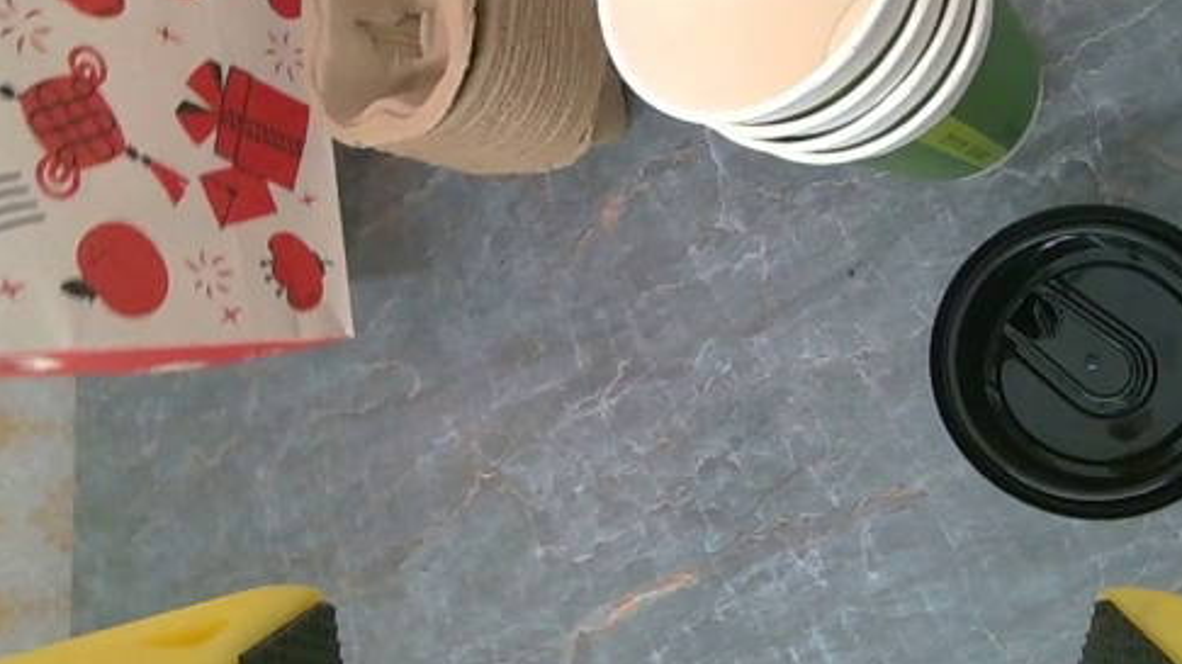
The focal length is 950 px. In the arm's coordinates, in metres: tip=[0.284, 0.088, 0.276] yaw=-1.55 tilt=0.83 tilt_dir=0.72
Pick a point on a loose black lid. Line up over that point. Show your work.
Loose black lid: at (1098, 358)
Going straight down, the gripper lands at: (1139, 486)
Error right in the picture ≈ -0.012 m
Error up in the picture ≈ 0.036 m
Picture right, in the arm's axes = (cos(yaw), sin(yaw)) = (cos(-1.55), sin(-1.55)) = (0.021, -1.000)
Picture up, in the arm's axes = (-sin(yaw), cos(yaw)) = (1.000, 0.021)
Move = error right × picture right + error up × picture up = -0.012 × (0.021, -1.000) + 0.036 × (1.000, 0.021) = (0.036, 0.013) m
Goal = tip + move = (0.284, 0.088) + (0.036, 0.013) = (0.320, 0.101) m
Distance to move = √(0.036² + 0.013²) = 0.038 m
Lined up before the move (within 0.02 m)? 0.038 ≥ 0.02, so no
